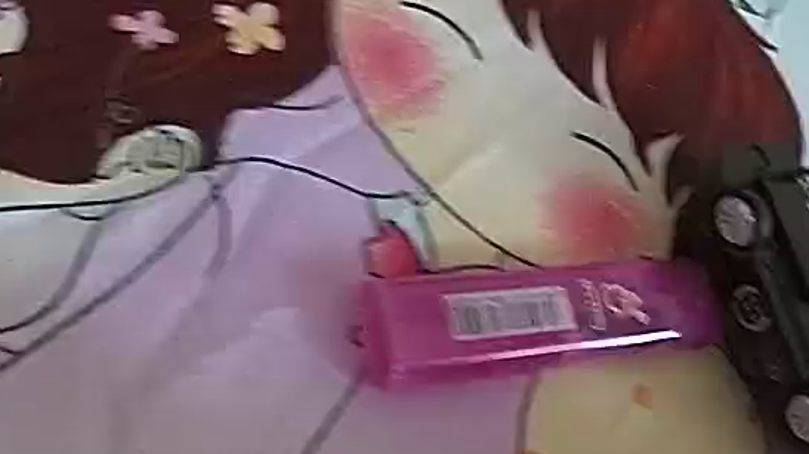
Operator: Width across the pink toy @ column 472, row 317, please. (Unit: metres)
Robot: 0.017 metres
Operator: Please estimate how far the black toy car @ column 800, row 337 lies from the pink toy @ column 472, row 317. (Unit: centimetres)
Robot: 7.5 centimetres
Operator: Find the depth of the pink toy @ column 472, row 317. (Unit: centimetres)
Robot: 15.6 centimetres
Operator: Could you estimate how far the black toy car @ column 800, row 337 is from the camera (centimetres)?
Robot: 17.2 centimetres
